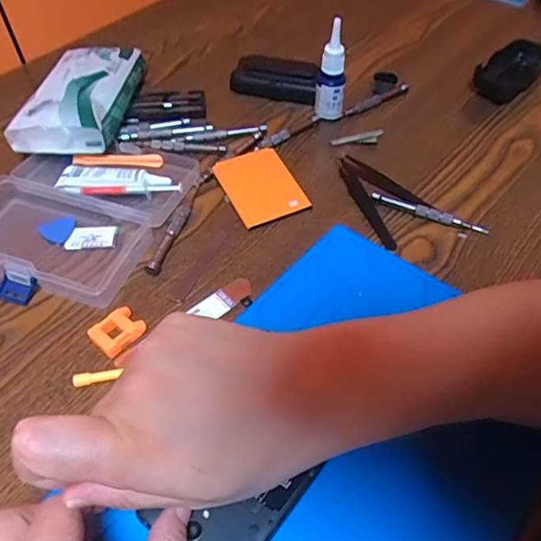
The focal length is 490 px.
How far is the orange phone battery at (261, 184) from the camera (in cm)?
45.7
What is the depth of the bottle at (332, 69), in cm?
49.2
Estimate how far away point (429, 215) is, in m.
0.438
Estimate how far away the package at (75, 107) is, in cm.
49.7
